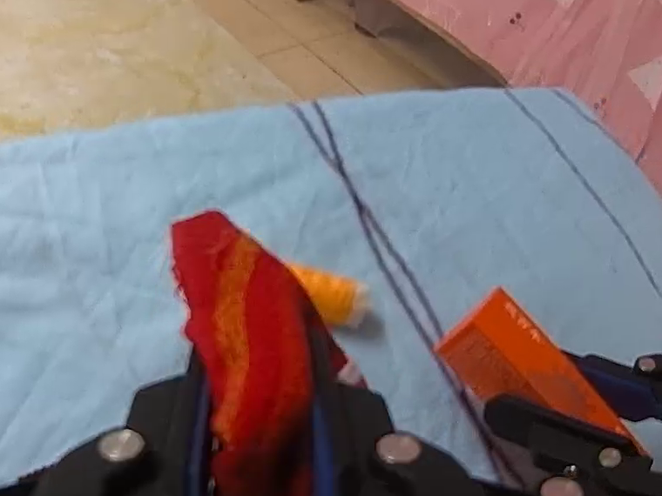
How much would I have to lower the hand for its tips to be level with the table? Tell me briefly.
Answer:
The fingertips are 6.3 centimeters off the table.
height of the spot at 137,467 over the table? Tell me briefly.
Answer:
The spot at 137,467 is 10.1 centimeters above the table.
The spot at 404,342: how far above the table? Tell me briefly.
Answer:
Measured up from the table, the spot at 404,342 is at 0.0 centimeters.
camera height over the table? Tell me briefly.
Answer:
The camera is 18.6 centimeters above the table.
